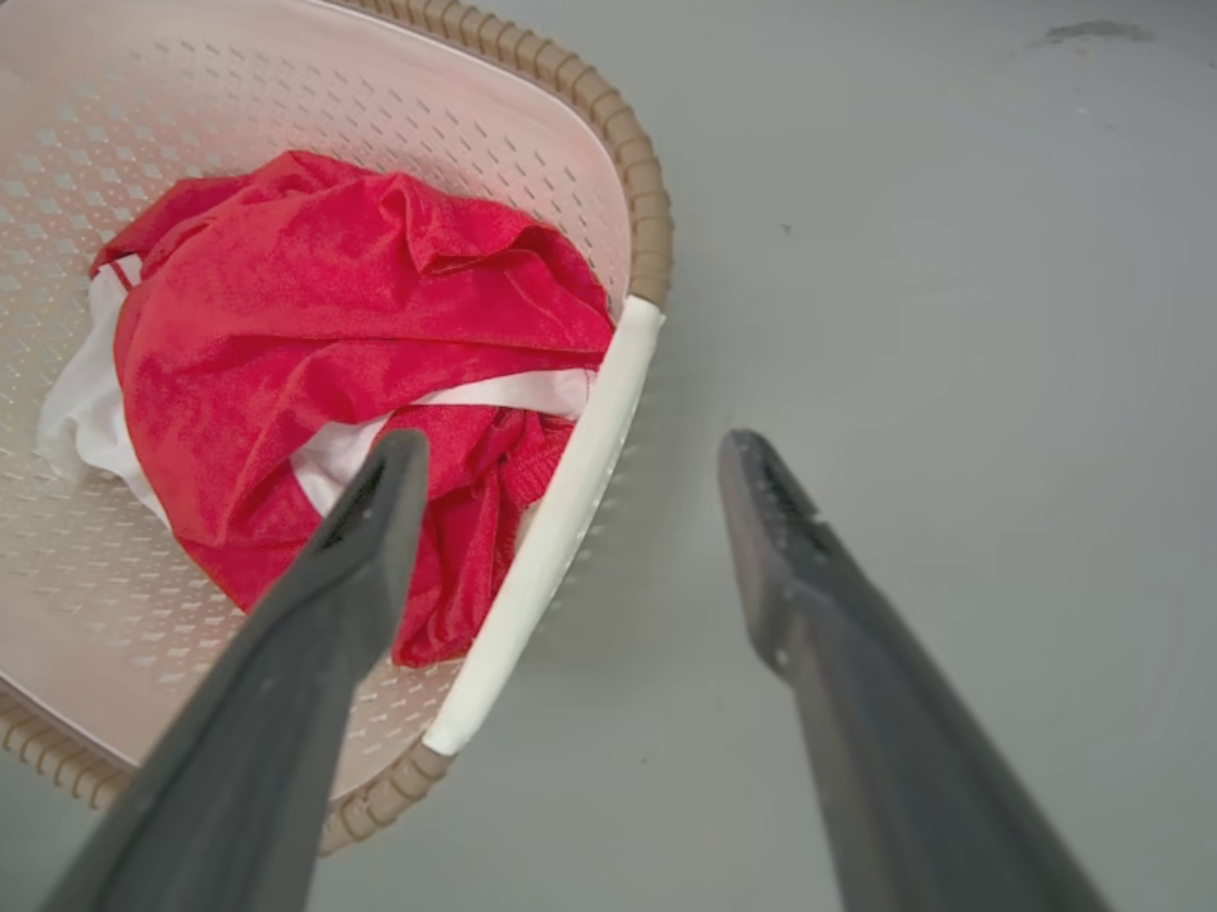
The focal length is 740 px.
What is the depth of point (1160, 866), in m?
0.262
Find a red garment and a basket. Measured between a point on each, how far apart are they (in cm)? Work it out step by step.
Red garment: pixel (352, 291), depth ≈ 30.4 cm
Basket: pixel (158, 53), depth ≈ 31.5 cm
Gap across the image ≈ 13.6 cm
Depth gap = 31.5 − 30.4 = 1.1 cm
Distance = √(gap across the image² + depth gap²) = √(13.6² + 1.1²) = 13.6 cm
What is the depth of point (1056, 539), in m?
0.310
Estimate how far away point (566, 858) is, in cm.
31.5
